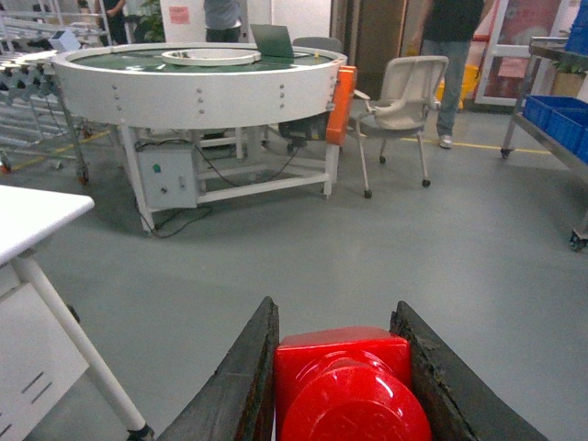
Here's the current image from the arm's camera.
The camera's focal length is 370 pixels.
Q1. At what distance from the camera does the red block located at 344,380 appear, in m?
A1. 0.070

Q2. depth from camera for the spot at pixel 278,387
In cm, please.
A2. 8.0

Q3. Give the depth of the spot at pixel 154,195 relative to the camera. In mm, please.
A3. 1867

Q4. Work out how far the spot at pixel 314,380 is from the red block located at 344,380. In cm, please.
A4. 0.6

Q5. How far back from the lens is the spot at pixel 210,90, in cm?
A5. 158.8

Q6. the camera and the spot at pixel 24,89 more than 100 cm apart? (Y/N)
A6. Y.

